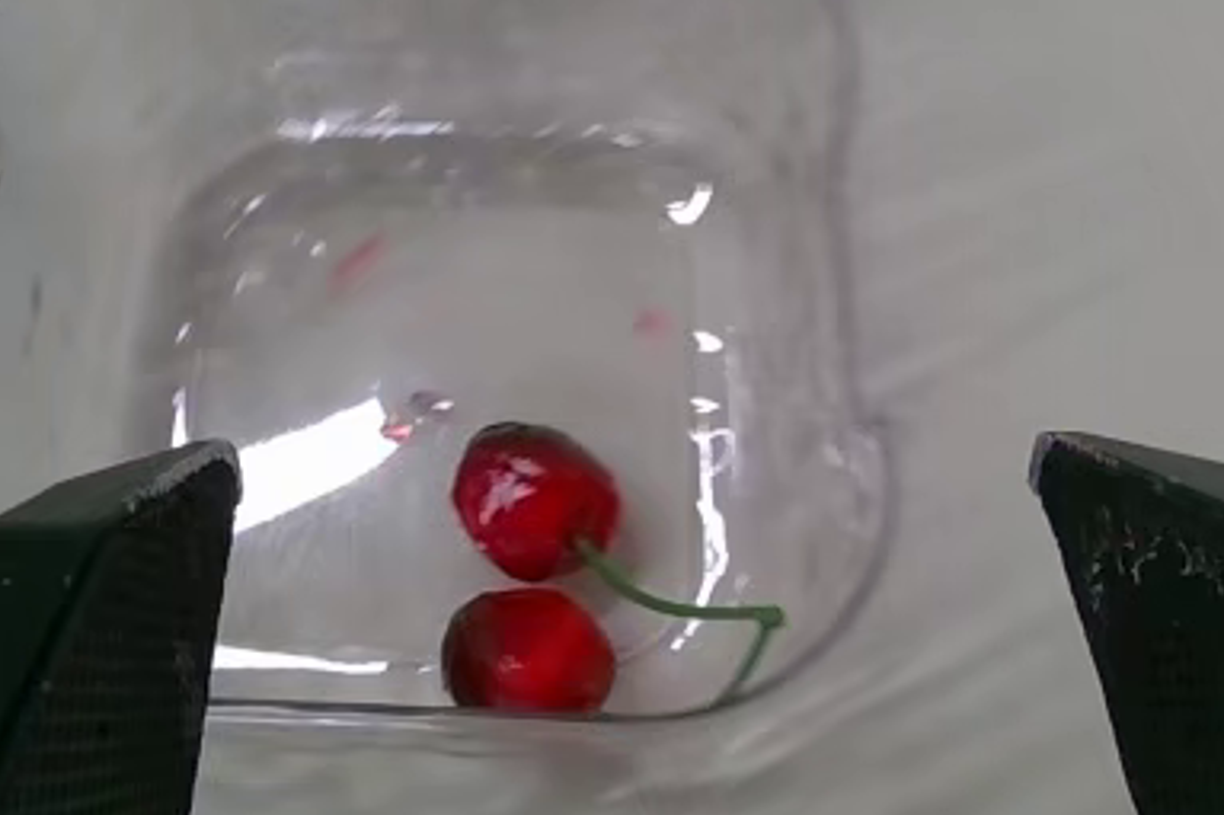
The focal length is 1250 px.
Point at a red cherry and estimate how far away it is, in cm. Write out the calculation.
Position in the image: (525, 647)
Edges: (442, 650), (612, 650)
Size in the image = 612 - 442 = 170 px
Real size: about 2.9 cm
Distance from the camera = focal length * real size / size in the image = 1250 * 2.9 / 170 = 21.3 cm
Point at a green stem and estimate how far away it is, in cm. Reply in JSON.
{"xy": [768, 615], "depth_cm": 23.7}
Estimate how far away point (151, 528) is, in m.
0.08
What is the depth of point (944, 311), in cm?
26.1
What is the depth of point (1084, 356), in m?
0.26
